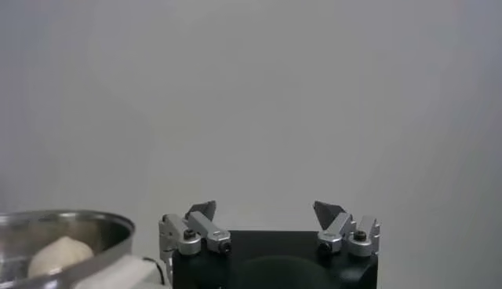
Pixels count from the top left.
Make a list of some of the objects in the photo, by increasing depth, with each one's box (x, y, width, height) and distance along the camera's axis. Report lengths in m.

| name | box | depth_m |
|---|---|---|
| white garlic bulb | [28, 236, 65, 41] | 0.372 |
| silver metal bowl | [0, 210, 134, 79] | 0.424 |

